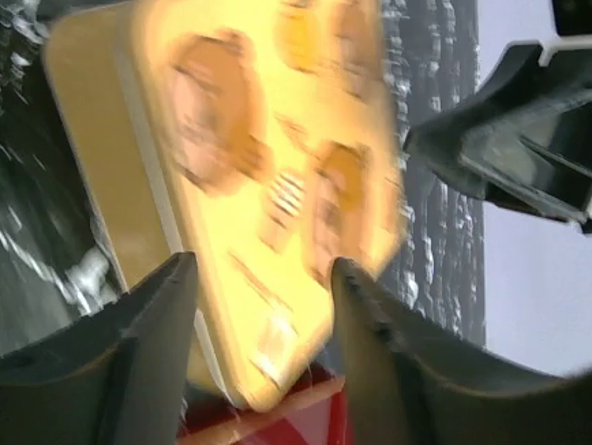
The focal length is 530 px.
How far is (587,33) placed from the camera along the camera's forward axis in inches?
12.49

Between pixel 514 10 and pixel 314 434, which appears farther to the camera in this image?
pixel 514 10

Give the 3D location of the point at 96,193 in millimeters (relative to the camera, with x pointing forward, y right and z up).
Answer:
(225, -86, 13)

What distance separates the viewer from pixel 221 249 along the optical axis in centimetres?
21.3

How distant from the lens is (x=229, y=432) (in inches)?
12.12

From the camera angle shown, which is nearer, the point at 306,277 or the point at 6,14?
the point at 6,14

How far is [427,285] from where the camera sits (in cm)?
59.4

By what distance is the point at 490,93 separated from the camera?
30.5cm

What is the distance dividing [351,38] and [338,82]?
27 mm

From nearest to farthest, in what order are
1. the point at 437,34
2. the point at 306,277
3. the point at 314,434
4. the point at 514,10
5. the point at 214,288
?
1. the point at 214,288
2. the point at 306,277
3. the point at 314,434
4. the point at 437,34
5. the point at 514,10

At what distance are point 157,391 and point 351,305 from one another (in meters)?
0.04

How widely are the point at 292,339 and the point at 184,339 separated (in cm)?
13.3

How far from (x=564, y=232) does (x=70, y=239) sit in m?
0.70

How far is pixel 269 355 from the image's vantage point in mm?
248

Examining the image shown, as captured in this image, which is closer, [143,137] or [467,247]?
[143,137]

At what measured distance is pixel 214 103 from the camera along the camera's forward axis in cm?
20.1

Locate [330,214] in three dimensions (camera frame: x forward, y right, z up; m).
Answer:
(0.281, 0.018, 0.004)

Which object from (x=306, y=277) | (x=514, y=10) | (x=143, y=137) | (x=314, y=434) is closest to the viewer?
(x=143, y=137)

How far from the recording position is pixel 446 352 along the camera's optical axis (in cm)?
8.1

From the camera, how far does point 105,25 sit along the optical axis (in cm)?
17.0

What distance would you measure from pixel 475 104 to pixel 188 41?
17.9cm

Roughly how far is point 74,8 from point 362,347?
0.613 feet

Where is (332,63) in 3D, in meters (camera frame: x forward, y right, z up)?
(0.268, 0.018, 0.081)
